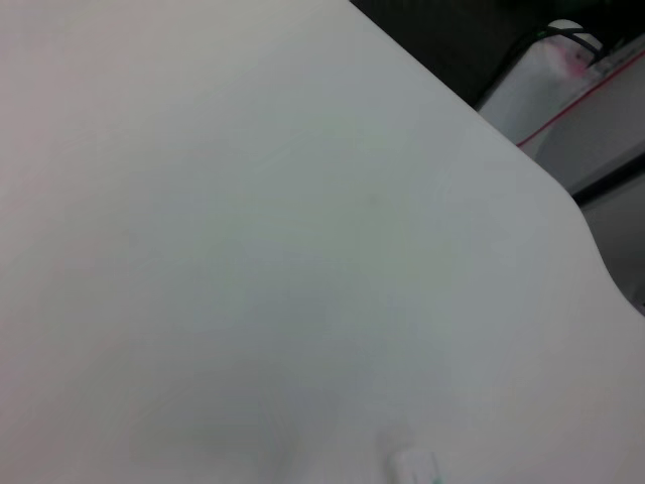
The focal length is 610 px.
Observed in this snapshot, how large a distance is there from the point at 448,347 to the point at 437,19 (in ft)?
3.708

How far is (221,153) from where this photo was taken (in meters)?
0.248

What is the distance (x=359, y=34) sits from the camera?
0.920 ft

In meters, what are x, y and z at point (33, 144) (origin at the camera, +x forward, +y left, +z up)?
(0.232, 0.111, 0.037)

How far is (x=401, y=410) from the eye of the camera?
234 millimetres

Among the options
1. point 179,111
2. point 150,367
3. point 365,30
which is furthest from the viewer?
point 365,30

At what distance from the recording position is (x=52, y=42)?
0.246 m

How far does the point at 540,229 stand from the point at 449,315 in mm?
61

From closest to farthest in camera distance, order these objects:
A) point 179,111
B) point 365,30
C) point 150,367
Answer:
point 150,367 → point 179,111 → point 365,30

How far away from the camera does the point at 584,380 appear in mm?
255

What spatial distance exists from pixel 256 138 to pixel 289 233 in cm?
4.3

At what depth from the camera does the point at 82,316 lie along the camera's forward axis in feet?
0.716

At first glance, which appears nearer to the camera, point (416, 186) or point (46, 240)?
point (46, 240)

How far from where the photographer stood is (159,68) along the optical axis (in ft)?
0.830

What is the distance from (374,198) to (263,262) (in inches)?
2.19

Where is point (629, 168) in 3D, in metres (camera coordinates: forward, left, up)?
(0.562, -0.274, 0.068)

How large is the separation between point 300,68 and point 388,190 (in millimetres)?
66

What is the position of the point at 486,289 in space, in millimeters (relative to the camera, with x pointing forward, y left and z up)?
(257, -66, -20)

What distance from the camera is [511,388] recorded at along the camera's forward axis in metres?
0.247

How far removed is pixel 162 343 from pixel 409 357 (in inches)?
3.71

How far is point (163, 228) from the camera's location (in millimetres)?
234

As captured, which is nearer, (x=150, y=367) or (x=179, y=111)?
(x=150, y=367)

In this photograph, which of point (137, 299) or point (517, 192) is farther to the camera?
point (517, 192)
